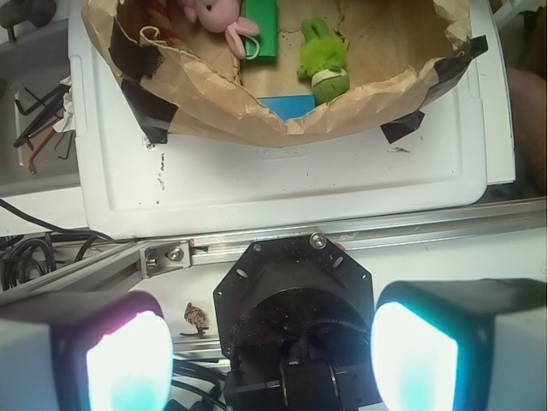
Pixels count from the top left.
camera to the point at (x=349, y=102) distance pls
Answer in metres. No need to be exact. About 0.15 meters.
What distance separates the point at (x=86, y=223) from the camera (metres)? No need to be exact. About 0.28 meters.
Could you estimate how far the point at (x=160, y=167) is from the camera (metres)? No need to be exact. About 0.27 meters.
